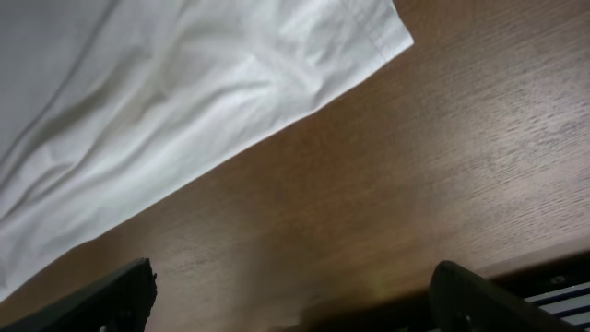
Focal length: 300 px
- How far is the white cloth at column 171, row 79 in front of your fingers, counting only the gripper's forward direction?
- Estimated 15.7 centimetres.
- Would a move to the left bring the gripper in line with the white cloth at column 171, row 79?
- Yep.
